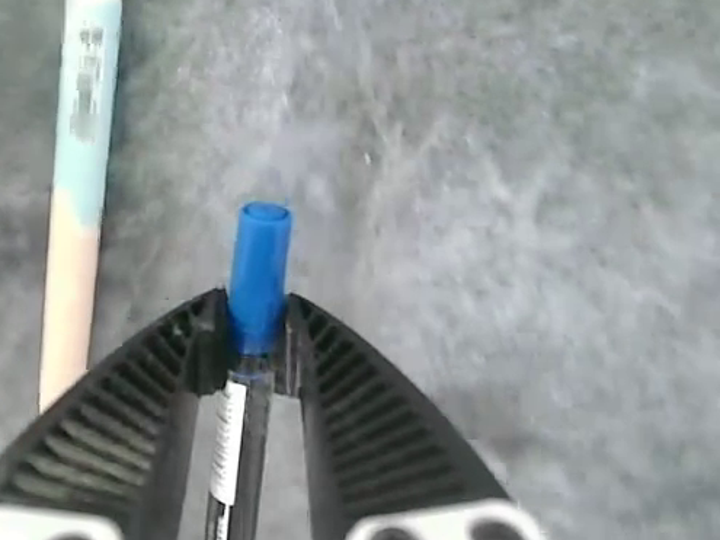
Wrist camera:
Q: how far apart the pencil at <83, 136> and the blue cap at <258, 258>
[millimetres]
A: 61mm
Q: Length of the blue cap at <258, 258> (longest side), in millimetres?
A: 29mm
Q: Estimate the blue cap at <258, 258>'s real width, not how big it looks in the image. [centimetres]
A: 1.0cm
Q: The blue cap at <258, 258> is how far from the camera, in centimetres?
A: 12.4cm
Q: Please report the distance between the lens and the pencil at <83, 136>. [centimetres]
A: 15.7cm
